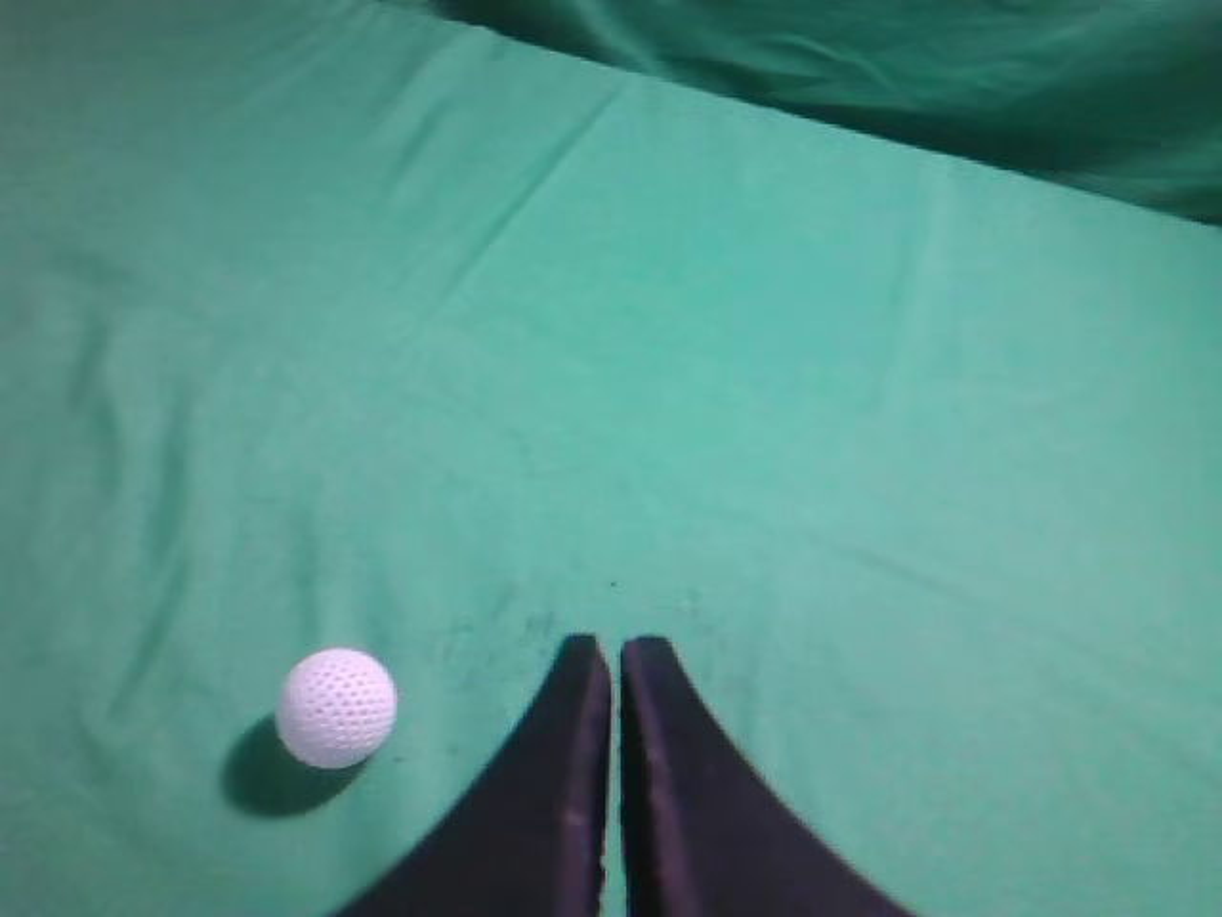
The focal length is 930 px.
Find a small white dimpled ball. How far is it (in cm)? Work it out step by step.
Position in the image: (337, 698)
Endpoints: (294, 667), (376, 748)
Size in pixels = √((376 − 294)² + (748 − 667)²) = 115 px
Actual size ≈ 3.8 cm
Distance from the camera = focal length × actual size ÷ size in pixels = 930 × 3.8 ÷ 115 = 30.7 cm
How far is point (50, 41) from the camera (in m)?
0.667
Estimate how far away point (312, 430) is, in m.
0.433
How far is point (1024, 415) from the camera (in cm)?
47.0
